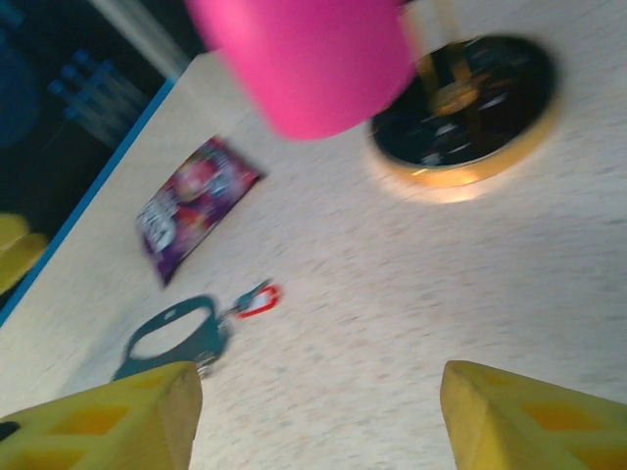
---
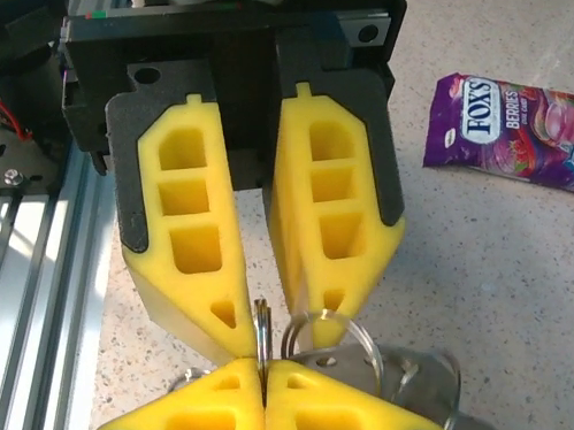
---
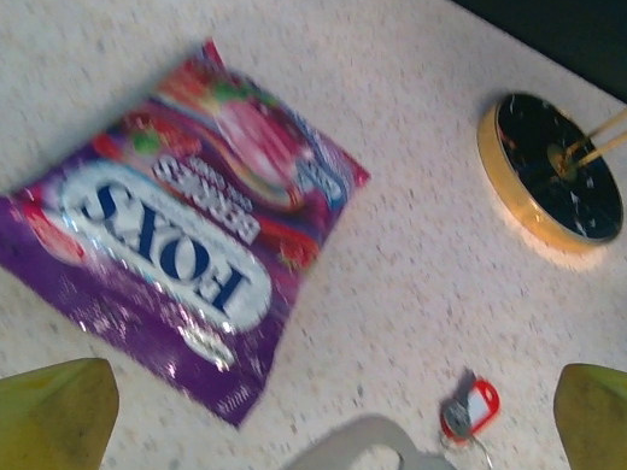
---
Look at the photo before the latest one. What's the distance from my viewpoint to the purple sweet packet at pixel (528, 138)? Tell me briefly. 410 mm, roughly.
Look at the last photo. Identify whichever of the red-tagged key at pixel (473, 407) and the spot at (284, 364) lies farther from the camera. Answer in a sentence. The more distant is the red-tagged key at pixel (473, 407).
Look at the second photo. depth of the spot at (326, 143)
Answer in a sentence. It's about 117 mm away.
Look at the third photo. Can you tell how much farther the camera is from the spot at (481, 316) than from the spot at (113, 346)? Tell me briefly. 106 mm farther.
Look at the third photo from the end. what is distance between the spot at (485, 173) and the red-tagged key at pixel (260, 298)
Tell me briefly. Best guess: 212 mm.
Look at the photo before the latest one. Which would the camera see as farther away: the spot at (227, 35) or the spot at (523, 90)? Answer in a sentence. The spot at (523, 90) is the farther one.
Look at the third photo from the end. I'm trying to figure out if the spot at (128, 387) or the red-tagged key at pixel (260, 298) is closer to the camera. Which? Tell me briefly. Closer: the spot at (128, 387)
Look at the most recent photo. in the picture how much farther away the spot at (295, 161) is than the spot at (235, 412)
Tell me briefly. by 46 mm
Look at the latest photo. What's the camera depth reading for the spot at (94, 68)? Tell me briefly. Looks like 252 mm.
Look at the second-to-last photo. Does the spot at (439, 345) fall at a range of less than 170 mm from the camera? Nope.
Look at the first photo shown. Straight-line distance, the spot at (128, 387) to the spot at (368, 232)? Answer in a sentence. The distance is about 258 mm.
